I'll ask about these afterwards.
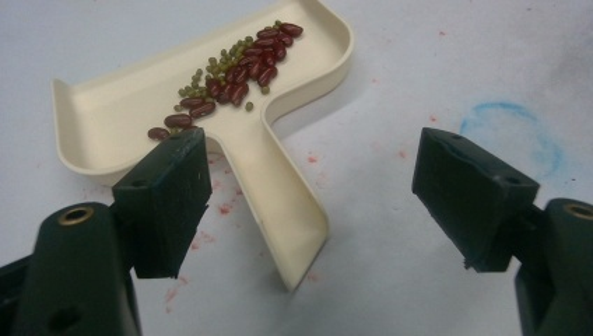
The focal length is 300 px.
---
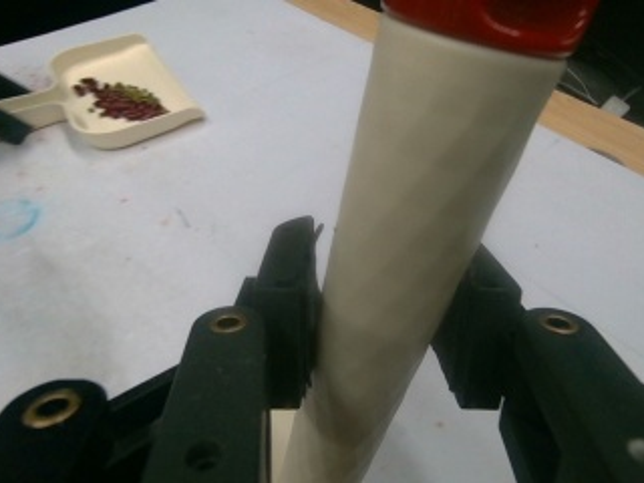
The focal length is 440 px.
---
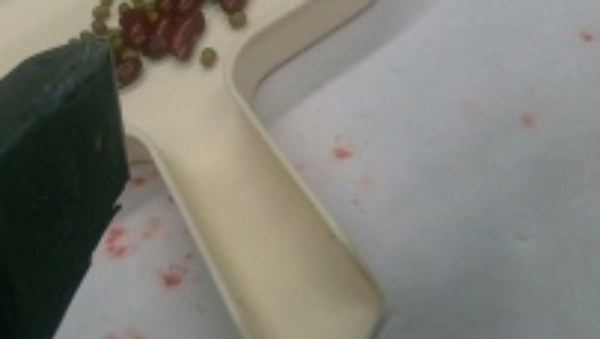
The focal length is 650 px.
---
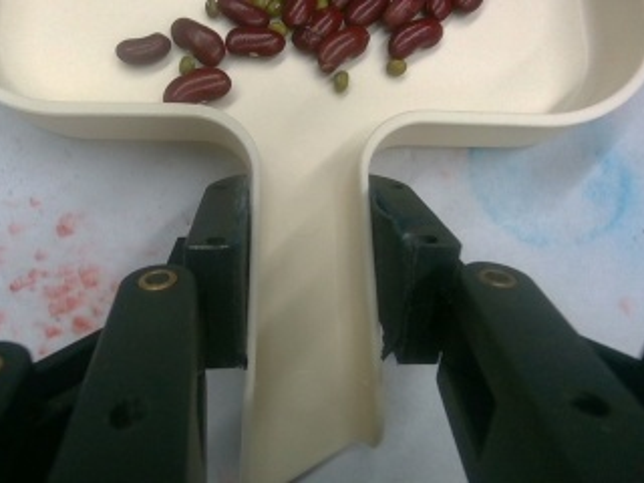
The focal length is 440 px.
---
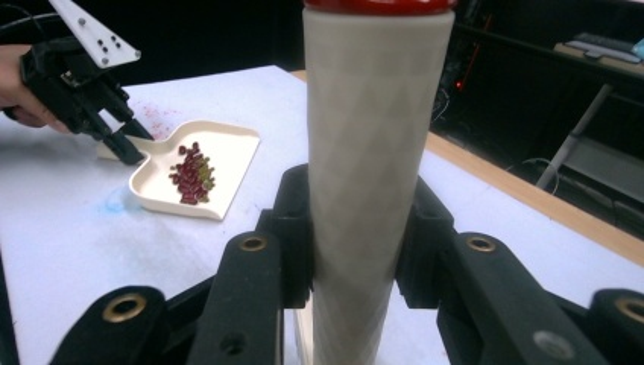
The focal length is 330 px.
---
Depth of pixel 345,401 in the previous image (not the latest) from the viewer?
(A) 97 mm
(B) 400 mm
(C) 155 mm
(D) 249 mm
(A) 97 mm
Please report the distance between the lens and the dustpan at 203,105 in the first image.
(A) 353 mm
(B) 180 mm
(B) 180 mm
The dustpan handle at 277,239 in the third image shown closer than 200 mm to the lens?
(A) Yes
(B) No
(A) Yes
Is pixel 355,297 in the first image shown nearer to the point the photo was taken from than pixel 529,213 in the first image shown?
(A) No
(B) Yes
(A) No
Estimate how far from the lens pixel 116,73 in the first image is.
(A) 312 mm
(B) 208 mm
(B) 208 mm
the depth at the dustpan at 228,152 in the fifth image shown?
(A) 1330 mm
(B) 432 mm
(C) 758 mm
(B) 432 mm
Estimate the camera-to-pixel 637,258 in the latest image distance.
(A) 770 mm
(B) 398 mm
(B) 398 mm
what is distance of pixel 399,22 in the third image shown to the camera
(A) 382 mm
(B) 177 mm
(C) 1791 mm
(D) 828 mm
(B) 177 mm
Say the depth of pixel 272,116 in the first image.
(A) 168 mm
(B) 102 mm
(A) 168 mm
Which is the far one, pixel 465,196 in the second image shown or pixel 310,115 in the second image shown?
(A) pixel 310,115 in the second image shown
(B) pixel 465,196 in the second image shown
(A) pixel 310,115 in the second image shown
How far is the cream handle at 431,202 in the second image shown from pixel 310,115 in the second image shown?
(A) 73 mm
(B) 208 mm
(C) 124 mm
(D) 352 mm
(D) 352 mm
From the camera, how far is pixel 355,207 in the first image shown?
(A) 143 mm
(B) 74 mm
(A) 143 mm
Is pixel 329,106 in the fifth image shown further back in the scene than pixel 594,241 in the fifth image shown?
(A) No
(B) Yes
(A) No
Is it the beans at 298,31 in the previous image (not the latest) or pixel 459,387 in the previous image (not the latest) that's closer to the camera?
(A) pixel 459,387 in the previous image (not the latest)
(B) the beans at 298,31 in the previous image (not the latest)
(A) pixel 459,387 in the previous image (not the latest)
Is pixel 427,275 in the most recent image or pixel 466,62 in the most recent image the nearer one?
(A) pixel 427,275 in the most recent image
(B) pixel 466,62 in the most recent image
(A) pixel 427,275 in the most recent image
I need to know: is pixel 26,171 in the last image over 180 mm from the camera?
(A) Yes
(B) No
(A) Yes
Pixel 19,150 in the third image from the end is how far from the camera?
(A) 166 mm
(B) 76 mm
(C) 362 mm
(B) 76 mm
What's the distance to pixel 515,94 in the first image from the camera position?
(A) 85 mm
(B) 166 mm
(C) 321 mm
(B) 166 mm
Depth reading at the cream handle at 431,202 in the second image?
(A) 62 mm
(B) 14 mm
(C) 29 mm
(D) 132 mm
(A) 62 mm
